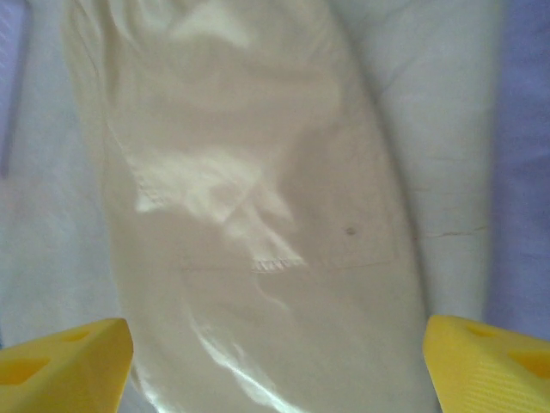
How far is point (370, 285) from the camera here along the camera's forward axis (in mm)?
201

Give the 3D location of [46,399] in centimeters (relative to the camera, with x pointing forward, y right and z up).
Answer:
(6.1, -4.1, -3.5)

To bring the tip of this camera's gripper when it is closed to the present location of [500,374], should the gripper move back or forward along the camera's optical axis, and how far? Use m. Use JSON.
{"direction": "back", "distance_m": 0.030}

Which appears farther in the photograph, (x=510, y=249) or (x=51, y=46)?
(x=51, y=46)

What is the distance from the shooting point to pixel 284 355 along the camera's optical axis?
0.23 m

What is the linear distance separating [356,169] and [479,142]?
6.4 centimetres

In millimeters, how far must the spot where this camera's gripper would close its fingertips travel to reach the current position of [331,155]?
128

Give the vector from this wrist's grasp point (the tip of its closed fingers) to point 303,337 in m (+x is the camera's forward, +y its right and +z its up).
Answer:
(0.126, 0.020, -0.049)

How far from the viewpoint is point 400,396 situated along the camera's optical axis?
0.655 feet

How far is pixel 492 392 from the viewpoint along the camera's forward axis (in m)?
0.07

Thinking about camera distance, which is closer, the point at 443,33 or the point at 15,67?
the point at 443,33

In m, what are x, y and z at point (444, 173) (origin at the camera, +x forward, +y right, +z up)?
(0.177, 0.092, 0.018)

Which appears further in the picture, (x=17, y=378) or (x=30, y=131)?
(x=30, y=131)

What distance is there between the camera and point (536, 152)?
0.459 feet

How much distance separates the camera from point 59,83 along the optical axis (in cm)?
34.6

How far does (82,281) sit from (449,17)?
16.77 inches

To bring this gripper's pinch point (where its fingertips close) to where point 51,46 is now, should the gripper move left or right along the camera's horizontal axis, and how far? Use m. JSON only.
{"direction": "left", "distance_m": 0.225}

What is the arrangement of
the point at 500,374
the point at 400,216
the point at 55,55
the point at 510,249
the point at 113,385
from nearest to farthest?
the point at 500,374, the point at 113,385, the point at 510,249, the point at 400,216, the point at 55,55

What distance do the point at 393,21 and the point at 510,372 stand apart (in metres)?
0.17

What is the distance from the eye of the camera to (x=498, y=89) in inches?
6.13

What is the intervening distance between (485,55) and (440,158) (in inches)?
2.03

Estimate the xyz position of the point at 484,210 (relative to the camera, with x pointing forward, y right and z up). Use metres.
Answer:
(0.170, 0.109, -0.001)

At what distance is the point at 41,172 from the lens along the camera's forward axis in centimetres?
39.8

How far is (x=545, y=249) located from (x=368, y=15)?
0.14 m

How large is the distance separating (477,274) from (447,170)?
5.7cm

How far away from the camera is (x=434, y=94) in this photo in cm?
17.3

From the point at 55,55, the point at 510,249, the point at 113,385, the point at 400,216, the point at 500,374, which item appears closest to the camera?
the point at 500,374
